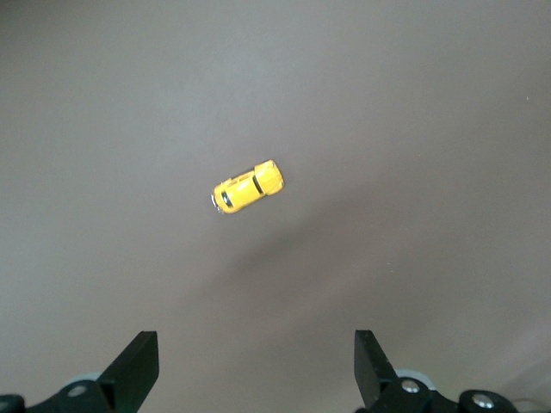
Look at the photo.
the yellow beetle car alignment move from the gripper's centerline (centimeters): 4.0 left, 6.4 up
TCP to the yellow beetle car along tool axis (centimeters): 32.9
